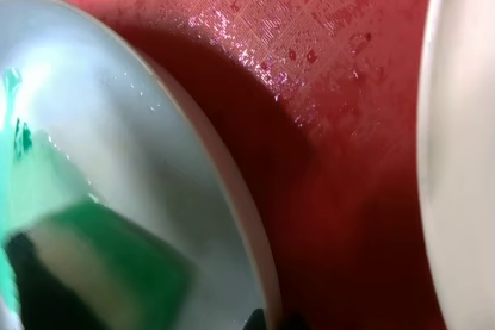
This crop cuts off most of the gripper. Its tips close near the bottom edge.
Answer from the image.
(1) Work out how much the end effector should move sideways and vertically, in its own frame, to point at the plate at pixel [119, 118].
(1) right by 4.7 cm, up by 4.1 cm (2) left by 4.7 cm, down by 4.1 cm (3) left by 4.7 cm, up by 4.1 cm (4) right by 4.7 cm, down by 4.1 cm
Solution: (3)
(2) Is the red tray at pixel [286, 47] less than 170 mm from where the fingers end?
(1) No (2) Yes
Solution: (2)
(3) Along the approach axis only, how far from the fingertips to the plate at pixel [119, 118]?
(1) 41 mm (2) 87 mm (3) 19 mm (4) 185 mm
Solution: (1)
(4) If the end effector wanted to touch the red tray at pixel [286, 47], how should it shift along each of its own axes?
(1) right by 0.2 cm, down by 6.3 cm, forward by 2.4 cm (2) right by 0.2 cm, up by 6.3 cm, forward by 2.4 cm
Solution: (2)
